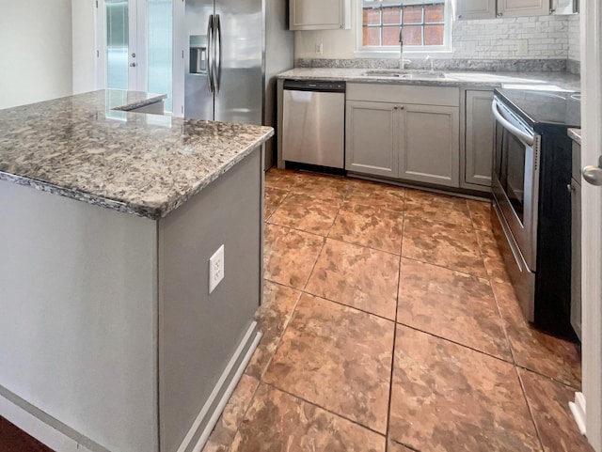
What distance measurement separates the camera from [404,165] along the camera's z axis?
11.0 ft

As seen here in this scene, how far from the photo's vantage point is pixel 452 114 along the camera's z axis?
3047 mm

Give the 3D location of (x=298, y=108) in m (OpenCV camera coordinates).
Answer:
(-0.02, -1.13, 3.66)

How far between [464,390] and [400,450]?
36cm

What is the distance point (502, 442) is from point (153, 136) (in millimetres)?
1423

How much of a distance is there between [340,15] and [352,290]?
9.68 ft

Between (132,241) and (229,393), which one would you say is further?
(229,393)

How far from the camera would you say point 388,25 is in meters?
3.91

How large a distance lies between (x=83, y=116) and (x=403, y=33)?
3.41 metres

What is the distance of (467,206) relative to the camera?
306 cm

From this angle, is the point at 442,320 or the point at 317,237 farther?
the point at 317,237

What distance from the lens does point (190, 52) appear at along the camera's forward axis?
3.49 meters

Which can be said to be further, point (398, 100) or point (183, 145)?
point (398, 100)

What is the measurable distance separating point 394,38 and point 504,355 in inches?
135

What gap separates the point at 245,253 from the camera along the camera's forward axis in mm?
1363

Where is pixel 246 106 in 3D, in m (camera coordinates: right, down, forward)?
(-0.51, -1.12, 3.59)

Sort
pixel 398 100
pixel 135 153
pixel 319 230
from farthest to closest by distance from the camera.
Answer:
pixel 398 100, pixel 319 230, pixel 135 153

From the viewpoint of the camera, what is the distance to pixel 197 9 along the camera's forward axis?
11.1ft

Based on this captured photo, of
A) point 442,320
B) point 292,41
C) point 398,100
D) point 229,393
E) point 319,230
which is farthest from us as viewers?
point 292,41

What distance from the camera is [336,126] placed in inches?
140

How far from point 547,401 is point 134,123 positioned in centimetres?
173

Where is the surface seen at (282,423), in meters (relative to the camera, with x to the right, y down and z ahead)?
(-0.06, 0.63, 1.21)

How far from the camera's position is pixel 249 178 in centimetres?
133
